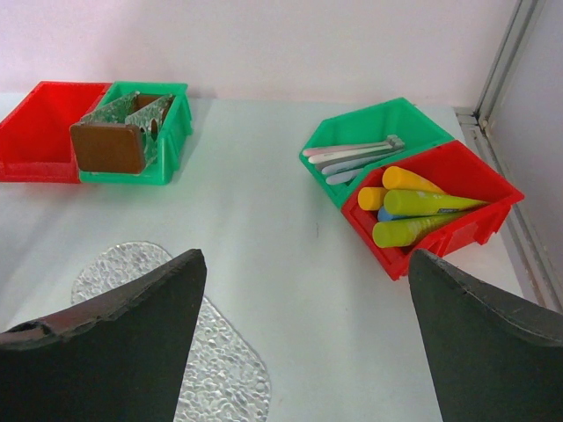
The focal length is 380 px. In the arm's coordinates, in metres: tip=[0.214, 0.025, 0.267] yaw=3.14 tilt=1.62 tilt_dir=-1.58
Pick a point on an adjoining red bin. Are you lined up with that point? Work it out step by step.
Adjoining red bin: pixel (447, 164)
Spot straight below the gripper: below the picture
Offset right in the picture ≈ 0.183 m
Offset up in the picture ≈ 0.298 m
Picture right, in the arm's axes = (cos(yaw), sin(yaw)) = (cos(3.14), sin(3.14)) = (-1.000, 0.002)
Picture up, in the arm's axes = (-sin(yaw), cos(yaw)) = (-0.002, -1.000)
Move = offset right × picture right + offset up × picture up = 0.183 × (-1.000, 0.002) + 0.298 × (-0.002, -1.000) = (-0.184, -0.298) m
Target = tip + move = (0.214, 0.025) + (-0.184, -0.298) = (0.030, -0.273) m
Length of the move = √((-0.184)² + (-0.298)²) = 0.350 m
Lined up (within 0.02 m)? 0.350 ≥ 0.02, so no
